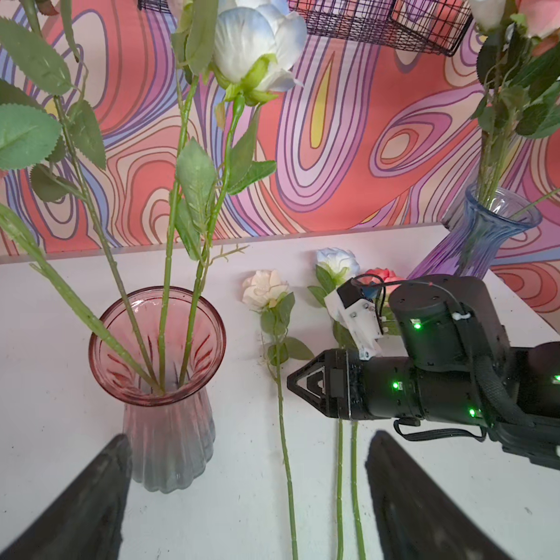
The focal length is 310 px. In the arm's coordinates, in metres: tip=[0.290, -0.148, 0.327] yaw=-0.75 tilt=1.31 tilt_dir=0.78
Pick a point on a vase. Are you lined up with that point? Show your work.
Vase: at (168, 423)
Going straight down, the gripper lands: below the image
Offset right in the image ≈ -0.040 m
Offset up in the image ≈ 0.083 m
Image right, in the arm's axes = (cos(yaw), sin(yaw)) = (cos(-0.75), sin(-0.75)) = (0.732, -0.682)
Image up, in the arm's axes = (-sin(yaw), cos(yaw)) = (0.682, 0.732)
Move = offset right × image right + offset up × image up = -0.040 × (0.732, -0.682) + 0.083 × (0.682, 0.732) = (0.027, 0.088) m
New position = tip + move = (0.290, -0.148) + (0.027, 0.088) = (0.317, -0.060) m
Length of the move = √(0.027² + 0.088²) = 0.092 m
Lined up (within 0.02 m)? 0.092 ≥ 0.02, so no
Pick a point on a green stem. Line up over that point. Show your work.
Green stem: at (354, 498)
Going straight down, the gripper lands: below the image
Offset right in the image ≈ 0.175 m
Offset up in the image ≈ 0.073 m
Image right, in the arm's axes = (cos(yaw), sin(yaw)) = (cos(-0.75), sin(-0.75)) = (0.732, -0.682)
Image up, in the arm's axes = (-sin(yaw), cos(yaw)) = (0.682, 0.732)
Move = offset right × image right + offset up × image up = 0.175 × (0.732, -0.682) + 0.073 × (0.682, 0.732) = (0.178, -0.066) m
New position = tip + move = (0.290, -0.148) + (0.178, -0.066) = (0.468, -0.214) m
Length of the move = √(0.178² + (-0.066)²) = 0.190 m
Already lined up (within 0.02 m)? 0.190 ≥ 0.02, so no
